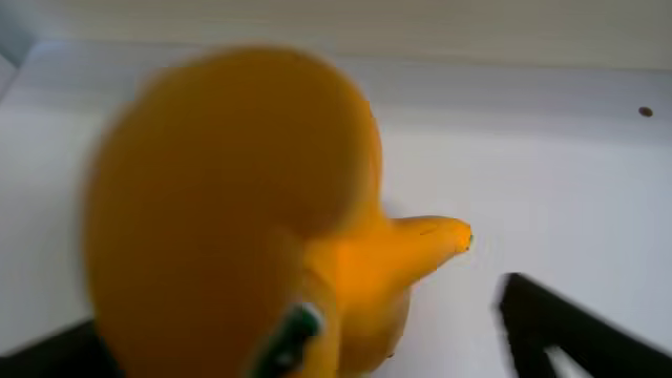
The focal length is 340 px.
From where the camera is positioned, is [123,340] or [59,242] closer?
[123,340]

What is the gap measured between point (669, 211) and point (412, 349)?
0.535 feet

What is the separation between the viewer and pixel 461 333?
0.159 metres

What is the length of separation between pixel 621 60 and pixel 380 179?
0.188 metres

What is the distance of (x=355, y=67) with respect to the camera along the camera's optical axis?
0.227 m

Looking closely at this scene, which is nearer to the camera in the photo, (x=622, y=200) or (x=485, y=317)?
(x=485, y=317)

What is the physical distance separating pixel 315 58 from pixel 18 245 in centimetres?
20.0

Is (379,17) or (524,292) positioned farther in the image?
(379,17)

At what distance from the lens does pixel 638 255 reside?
175 millimetres

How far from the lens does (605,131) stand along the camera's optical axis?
0.680 ft

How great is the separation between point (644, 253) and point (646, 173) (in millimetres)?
51

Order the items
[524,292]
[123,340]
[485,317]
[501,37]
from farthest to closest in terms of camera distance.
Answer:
[501,37] → [485,317] → [524,292] → [123,340]

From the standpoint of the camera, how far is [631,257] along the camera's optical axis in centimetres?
17.4

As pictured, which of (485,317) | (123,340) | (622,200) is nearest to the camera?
(123,340)

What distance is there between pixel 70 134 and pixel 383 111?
0.190 m

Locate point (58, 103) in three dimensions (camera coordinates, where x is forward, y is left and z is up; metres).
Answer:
(0.213, 0.171, 0.055)

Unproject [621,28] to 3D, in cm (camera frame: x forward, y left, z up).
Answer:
(20.4, -17.7, 9.7)

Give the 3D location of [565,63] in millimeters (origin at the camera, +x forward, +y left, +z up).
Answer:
(227, -160, 85)

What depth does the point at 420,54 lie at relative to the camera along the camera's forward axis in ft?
0.754

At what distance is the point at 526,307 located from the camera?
0.090 m

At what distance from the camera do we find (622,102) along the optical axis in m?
0.217

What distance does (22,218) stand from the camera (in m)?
0.181

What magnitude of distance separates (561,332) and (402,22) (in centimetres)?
19.1
